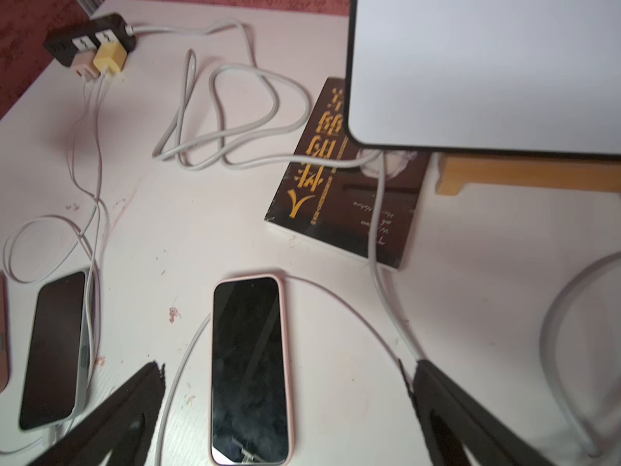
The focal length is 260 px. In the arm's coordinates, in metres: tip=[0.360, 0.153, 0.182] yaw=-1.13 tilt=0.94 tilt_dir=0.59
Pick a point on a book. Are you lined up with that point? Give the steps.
Book: at (323, 201)
Spot straight below the gripper: (320, 371)
Offset right in the picture: about 0.013 m
Offset up in the picture: about 0.156 m
Picture right, in the arm's axes = (cos(yaw), sin(yaw)) = (cos(-1.13), sin(-1.13)) = (0.427, -0.904)
Picture up, in the arm's axes = (-sin(yaw), cos(yaw)) = (0.904, 0.427)
Move = offset right * picture right + offset up * picture up = 0.013 * (0.427, -0.904) + 0.156 * (0.904, 0.427) = (0.147, 0.055) m
New position = tip + move = (0.360, 0.153) + (0.147, 0.055) = (0.507, 0.208) m
Length of the move = sqrt(0.147^2 + 0.055^2) = 0.157 m
Lined up (within 0.02 m)? 0.157 >= 0.02, so no
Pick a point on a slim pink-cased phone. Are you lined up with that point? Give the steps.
Slim pink-cased phone: at (261, 275)
Spot straight below the gripper: (320, 371)
Offset right in the picture: about -0.057 m
Offset up in the picture: about 0.083 m
Picture right, in the arm's axes = (cos(yaw), sin(yaw)) = (cos(-1.13), sin(-1.13)) = (0.427, -0.904)
Picture up, in the arm's axes = (-sin(yaw), cos(yaw)) = (0.904, 0.427)
Move = offset right * picture right + offset up * picture up = -0.057 * (0.427, -0.904) + 0.083 * (0.904, 0.427) = (0.051, 0.087) m
New position = tip + move = (0.360, 0.153) + (0.051, 0.087) = (0.411, 0.240) m
Length of the move = sqrt(0.051^2 + 0.087^2) = 0.101 m
Lined up (within 0.02 m)? 0.101 >= 0.02, so no
